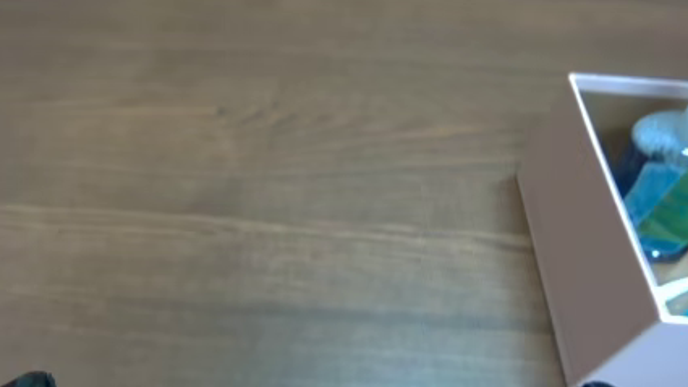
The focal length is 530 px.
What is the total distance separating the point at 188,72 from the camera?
491 mm

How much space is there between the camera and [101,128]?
434mm

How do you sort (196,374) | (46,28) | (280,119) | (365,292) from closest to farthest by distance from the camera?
(196,374)
(365,292)
(280,119)
(46,28)

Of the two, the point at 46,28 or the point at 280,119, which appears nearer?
the point at 280,119

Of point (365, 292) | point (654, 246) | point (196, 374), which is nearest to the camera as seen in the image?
point (196, 374)

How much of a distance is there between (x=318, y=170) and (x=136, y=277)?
0.16 m

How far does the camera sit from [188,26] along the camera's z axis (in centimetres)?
53.7

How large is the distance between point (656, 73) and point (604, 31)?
0.252 feet

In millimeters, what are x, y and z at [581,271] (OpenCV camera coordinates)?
(145, 48, 326)

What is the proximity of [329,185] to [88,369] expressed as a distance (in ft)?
0.70

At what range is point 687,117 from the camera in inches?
12.81

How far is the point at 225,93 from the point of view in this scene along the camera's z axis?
47.7 cm

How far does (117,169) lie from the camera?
1.335ft

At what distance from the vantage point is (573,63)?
1.825 ft

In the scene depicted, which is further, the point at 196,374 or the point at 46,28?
the point at 46,28

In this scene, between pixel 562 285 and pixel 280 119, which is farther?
pixel 280 119

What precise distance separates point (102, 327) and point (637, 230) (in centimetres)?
36.6

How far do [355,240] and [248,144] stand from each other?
127 mm

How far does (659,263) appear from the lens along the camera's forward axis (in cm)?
39.6

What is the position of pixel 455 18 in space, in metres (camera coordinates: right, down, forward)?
(0.122, -0.192, 0.591)

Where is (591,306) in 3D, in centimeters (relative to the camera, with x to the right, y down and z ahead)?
(14.4, 6.6, 31.0)

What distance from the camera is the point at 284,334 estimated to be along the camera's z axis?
0.33 metres

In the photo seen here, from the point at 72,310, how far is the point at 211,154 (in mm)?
160
